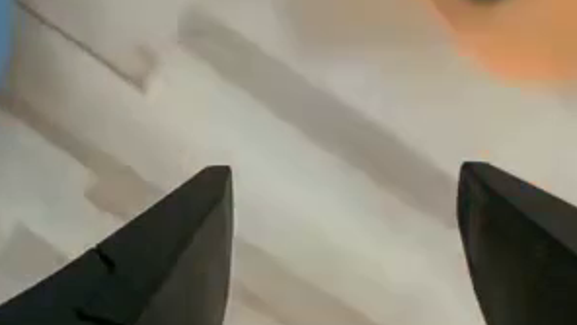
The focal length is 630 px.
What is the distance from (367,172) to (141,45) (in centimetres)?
10.1

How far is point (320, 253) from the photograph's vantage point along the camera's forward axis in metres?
0.26

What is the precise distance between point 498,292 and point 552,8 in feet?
0.50

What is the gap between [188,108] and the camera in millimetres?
253

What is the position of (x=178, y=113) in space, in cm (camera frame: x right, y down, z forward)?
(-4.4, -2.0, 25.5)

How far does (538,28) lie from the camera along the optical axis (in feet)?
0.71

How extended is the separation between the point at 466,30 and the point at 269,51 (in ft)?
0.24

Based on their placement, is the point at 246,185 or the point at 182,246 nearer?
the point at 182,246

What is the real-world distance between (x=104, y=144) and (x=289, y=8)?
98 millimetres

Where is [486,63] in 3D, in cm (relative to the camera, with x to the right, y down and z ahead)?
(7.1, -3.6, 22.3)

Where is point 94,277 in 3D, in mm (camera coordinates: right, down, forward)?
(-20, 12, 69)

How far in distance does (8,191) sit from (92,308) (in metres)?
0.24

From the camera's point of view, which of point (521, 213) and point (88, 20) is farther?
point (88, 20)

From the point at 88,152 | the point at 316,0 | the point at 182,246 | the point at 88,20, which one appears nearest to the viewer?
the point at 182,246

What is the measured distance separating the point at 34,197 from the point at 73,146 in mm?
33

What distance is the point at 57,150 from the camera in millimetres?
272

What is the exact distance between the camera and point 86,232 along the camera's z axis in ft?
0.93

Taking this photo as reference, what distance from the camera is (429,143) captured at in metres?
0.24

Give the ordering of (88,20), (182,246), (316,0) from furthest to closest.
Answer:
(88,20) → (316,0) → (182,246)

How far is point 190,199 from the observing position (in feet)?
0.30

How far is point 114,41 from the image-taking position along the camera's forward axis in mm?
250

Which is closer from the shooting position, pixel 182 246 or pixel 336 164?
pixel 182 246

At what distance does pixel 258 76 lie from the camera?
24.3cm
